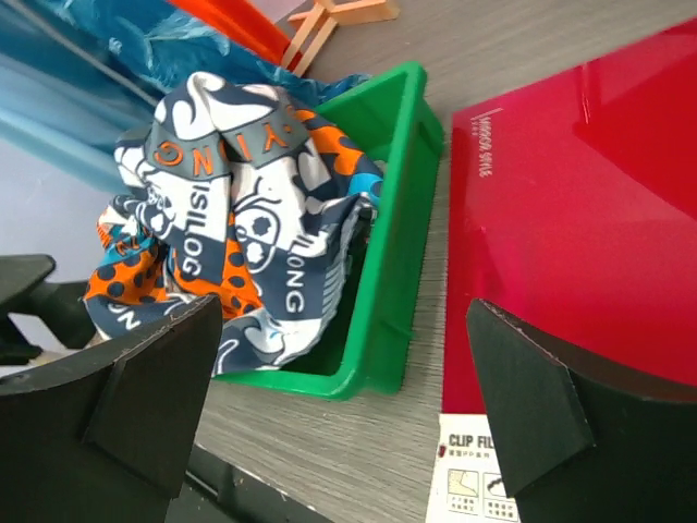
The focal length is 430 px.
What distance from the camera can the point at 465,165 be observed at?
29.8 centimetres

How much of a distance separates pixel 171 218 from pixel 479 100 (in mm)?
252

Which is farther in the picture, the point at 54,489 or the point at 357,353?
the point at 357,353

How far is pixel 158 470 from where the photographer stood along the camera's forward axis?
10.2 centimetres

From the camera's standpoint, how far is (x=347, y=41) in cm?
54.7

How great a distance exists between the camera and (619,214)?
0.730 feet

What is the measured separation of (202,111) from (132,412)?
0.775ft

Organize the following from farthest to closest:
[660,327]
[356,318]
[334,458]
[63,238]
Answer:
[63,238] → [334,458] → [356,318] → [660,327]

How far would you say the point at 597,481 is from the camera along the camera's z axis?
0.244 ft

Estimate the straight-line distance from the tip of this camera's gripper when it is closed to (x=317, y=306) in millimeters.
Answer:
138

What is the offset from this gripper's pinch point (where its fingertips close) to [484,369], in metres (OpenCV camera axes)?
(0.045, 0.016, -0.016)

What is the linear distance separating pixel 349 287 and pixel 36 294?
0.273m

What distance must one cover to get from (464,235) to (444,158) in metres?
0.087

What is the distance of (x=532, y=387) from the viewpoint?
100 millimetres

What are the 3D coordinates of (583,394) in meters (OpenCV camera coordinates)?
(0.043, 0.025, 0.079)

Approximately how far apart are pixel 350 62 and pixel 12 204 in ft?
1.826

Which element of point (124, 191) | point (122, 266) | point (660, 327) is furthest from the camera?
point (124, 191)

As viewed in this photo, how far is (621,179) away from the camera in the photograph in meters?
0.230

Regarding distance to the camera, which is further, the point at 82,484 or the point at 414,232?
the point at 414,232

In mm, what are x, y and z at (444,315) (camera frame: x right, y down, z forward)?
(60, 34, 270)

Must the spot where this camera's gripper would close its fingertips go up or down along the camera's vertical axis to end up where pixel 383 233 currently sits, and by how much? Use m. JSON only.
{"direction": "up", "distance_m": 0.034}

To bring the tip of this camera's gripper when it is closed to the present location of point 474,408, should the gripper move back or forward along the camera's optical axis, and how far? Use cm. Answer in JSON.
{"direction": "forward", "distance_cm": 7.2}

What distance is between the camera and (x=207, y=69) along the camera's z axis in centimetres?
34.7

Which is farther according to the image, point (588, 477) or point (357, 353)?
point (357, 353)

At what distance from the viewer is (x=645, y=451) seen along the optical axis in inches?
2.47

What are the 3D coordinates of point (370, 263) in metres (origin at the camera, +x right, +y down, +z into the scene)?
(0.012, 0.001, 0.247)

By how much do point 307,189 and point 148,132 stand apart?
0.412ft
